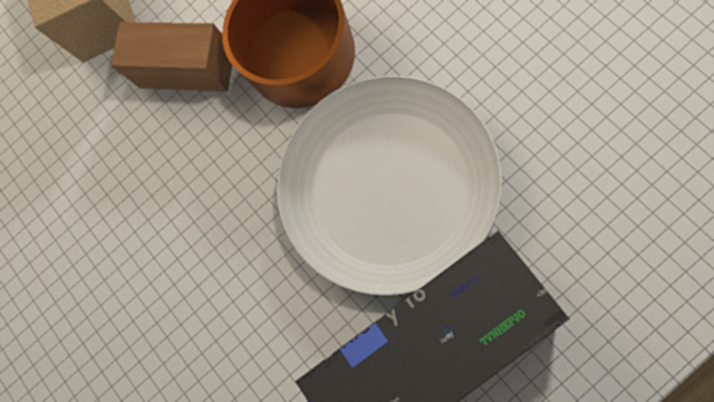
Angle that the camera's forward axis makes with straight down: 17 degrees
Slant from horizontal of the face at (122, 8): 90 degrees
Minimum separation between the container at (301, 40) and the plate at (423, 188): 0.8 centimeters
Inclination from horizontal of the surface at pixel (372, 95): 40 degrees
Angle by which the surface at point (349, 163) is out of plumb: 90 degrees
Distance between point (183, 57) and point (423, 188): 22.0 centimeters
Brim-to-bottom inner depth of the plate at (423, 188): 2.1 centimeters
